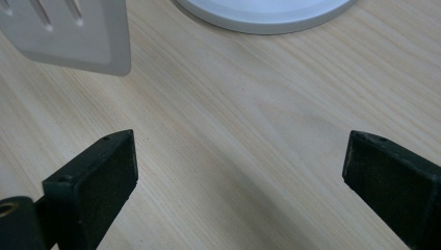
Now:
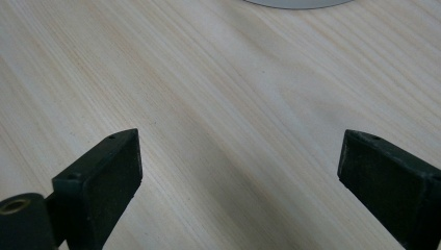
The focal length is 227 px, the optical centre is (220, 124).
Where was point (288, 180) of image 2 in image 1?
[269, 185]
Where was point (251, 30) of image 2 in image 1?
[231, 54]
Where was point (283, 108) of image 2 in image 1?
[261, 121]
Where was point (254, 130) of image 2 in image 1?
[236, 141]
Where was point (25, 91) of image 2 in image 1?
[29, 115]
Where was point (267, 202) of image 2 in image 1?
[251, 206]
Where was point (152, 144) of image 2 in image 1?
[145, 158]
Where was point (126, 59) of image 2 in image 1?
[121, 83]
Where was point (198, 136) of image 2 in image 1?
[186, 149]
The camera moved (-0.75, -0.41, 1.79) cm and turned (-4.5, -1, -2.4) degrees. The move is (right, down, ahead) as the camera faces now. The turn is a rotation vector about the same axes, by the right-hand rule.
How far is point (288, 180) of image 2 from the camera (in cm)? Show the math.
Same point in image 1: (269, 185)
Lens distortion: small
Without the rotation = (269, 185) rotated by (4.5, 1, 2.4) degrees = (270, 168)
Disparity in x = 270 − 288 = -18 px
Pixels from centre = 270 − 220 = 50 px
Depth = (focal length × move right − pixels from centre × move ahead) ÷ disparity = (227 × (-0.75) − 50 × 1.79) ÷ (-18) = (-170.25 − 89.5) ÷ (-18) = -259.75 ÷ (-18) = 14.4 cm
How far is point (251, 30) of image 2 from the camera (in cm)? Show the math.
Same point in image 1: (231, 54)
Lens distortion: small
Without the rotation = (231, 54) rotated by (4.5, 1, 2.4) degrees = (239, 34)
Disparity in x = 239 − 251 = -12 px
Pixels from centre = 239 − 220 = 19 px
Depth = (focal length × move right − pixels from centre × move ahead) ÷ disparity = (227 × (-0.75) − 19 × 1.79) ÷ (-12) = (-170.25 − 34.01) ÷ (-12) = -204.26 ÷ (-12) = 17.0 cm
